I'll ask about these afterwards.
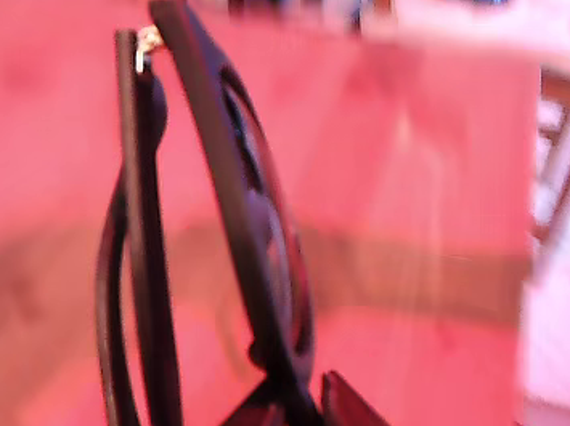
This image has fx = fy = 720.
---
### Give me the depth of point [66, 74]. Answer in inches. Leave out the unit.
20.1

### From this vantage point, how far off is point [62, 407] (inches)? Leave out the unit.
11.2

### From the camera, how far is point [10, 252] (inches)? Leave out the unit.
14.1

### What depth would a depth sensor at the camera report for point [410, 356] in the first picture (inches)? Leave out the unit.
12.5

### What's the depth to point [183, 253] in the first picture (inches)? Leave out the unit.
14.3

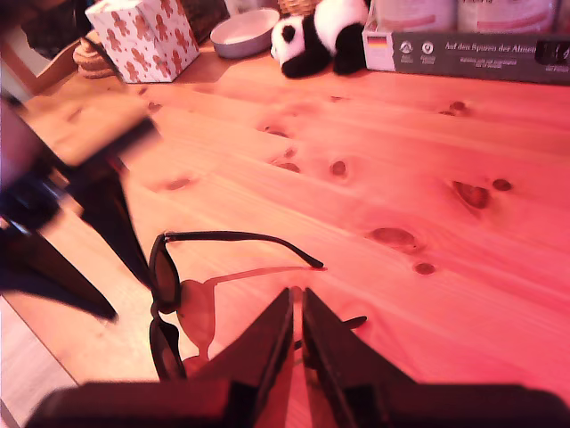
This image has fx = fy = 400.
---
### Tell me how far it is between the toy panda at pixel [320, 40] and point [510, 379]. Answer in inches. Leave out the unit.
18.9

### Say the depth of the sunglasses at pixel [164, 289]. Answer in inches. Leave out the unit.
12.3

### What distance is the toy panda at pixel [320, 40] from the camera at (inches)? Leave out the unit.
22.3

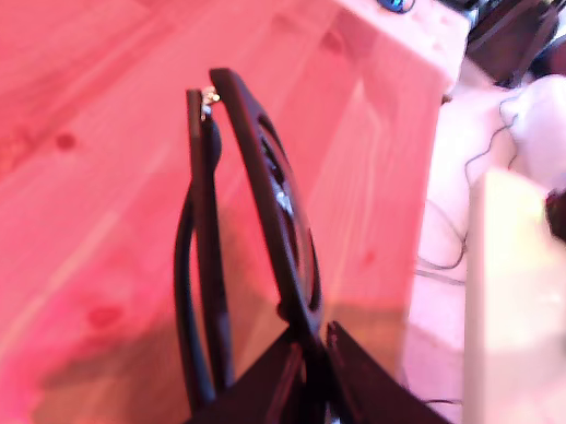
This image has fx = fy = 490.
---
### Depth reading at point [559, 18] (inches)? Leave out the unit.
110.7

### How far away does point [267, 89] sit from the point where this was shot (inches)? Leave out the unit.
14.9

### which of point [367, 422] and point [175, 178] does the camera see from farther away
point [175, 178]

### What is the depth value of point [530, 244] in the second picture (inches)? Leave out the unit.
11.9

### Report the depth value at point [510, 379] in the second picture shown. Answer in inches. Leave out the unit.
9.6

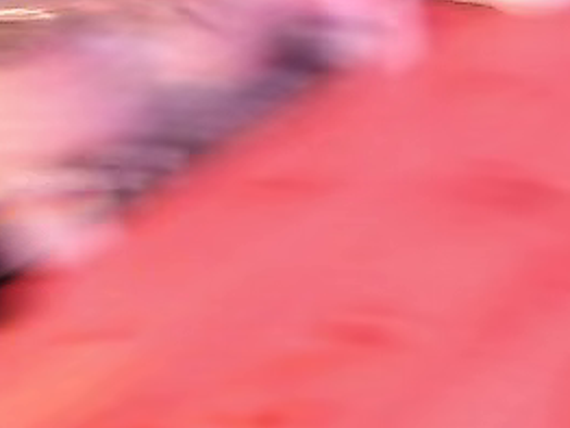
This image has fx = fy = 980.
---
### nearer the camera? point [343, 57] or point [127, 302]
point [127, 302]

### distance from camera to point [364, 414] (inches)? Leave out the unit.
16.0

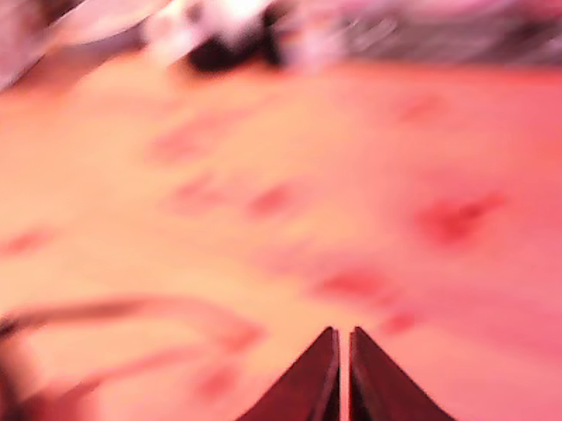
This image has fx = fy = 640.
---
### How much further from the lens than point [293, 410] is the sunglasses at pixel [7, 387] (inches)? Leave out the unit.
11.6

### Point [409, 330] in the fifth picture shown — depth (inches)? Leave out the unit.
13.6

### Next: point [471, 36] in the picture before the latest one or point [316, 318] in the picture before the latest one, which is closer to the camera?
point [316, 318] in the picture before the latest one

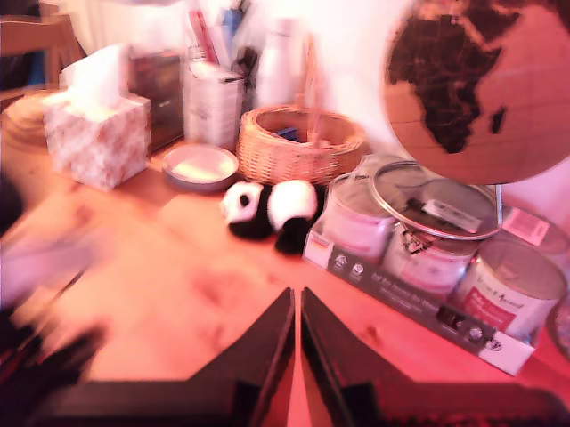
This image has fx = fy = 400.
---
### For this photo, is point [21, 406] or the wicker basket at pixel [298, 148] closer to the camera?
point [21, 406]

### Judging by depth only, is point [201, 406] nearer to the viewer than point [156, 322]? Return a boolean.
True

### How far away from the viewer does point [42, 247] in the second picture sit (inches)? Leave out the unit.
10.3

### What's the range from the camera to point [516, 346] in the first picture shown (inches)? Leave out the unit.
12.8

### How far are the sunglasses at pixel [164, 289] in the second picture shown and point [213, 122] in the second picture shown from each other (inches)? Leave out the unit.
11.9

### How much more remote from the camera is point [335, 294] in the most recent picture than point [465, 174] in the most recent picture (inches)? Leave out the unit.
4.0

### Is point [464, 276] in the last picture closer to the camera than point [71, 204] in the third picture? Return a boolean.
False

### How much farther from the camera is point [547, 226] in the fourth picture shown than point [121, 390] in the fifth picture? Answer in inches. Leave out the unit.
5.0

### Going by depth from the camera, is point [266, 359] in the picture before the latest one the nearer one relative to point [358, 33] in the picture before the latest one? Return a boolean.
True

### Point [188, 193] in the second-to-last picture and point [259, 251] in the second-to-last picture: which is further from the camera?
point [188, 193] in the second-to-last picture

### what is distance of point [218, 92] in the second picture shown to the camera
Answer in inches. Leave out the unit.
24.1

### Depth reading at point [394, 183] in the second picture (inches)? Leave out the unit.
15.1

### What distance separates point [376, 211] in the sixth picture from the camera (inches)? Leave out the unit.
20.7

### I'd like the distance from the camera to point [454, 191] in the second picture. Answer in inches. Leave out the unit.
14.1

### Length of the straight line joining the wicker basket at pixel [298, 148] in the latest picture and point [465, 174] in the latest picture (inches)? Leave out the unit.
10.4

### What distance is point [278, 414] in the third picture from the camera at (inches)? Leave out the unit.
3.4

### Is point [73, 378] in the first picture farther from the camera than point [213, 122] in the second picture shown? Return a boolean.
False

